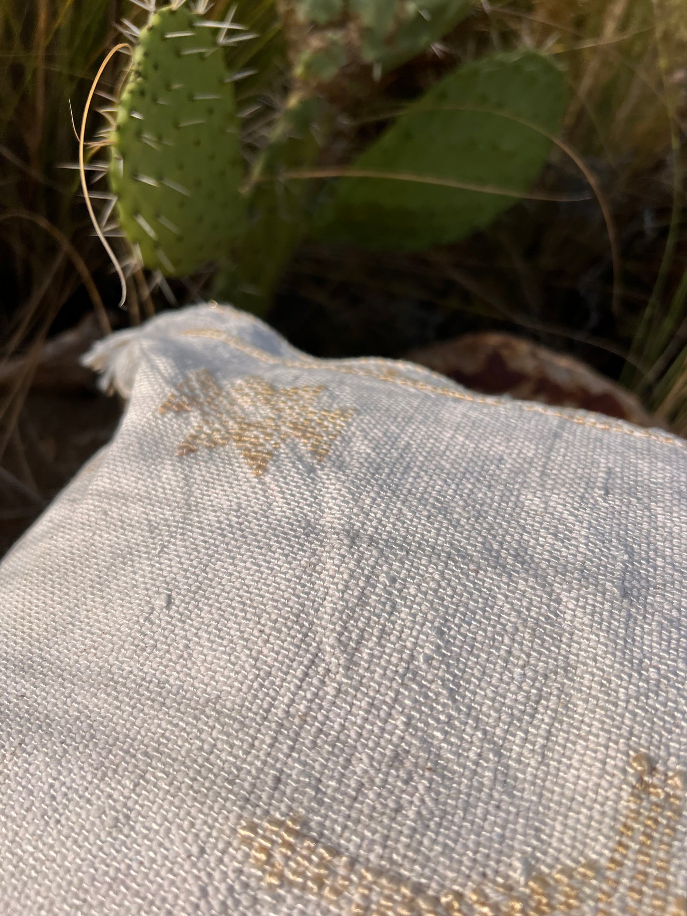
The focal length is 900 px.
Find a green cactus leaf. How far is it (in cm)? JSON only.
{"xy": [451, 156], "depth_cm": 41.6}
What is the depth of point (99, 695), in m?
0.254
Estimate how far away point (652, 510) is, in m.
0.273
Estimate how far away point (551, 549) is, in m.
0.266
